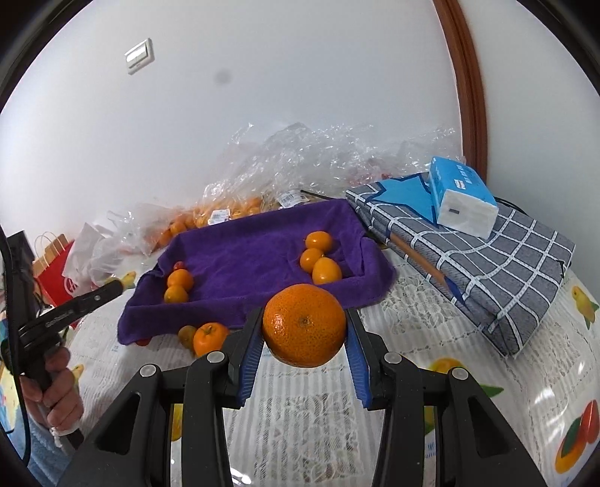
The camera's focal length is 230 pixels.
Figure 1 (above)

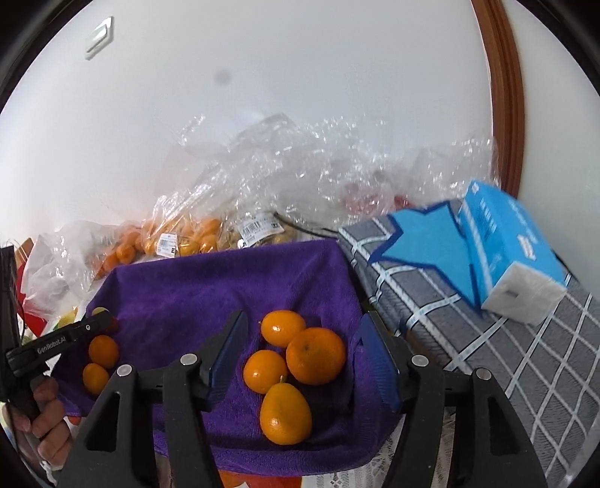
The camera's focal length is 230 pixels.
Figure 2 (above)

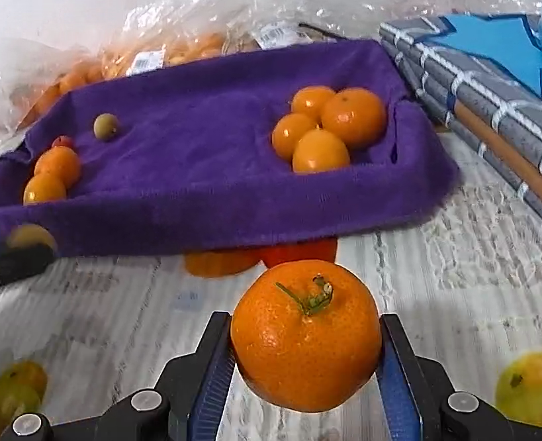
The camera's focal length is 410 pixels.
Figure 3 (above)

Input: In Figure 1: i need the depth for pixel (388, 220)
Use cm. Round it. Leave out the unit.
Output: 28
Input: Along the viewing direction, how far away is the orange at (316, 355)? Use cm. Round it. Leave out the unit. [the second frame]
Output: 14
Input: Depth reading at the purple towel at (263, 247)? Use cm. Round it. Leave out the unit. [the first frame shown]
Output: 36
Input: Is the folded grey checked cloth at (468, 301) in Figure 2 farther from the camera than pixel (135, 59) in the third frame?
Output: no
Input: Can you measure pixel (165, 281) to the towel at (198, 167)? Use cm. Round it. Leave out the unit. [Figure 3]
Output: 10
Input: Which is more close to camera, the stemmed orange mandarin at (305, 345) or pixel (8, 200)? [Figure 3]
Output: stemmed orange mandarin at (305, 345)
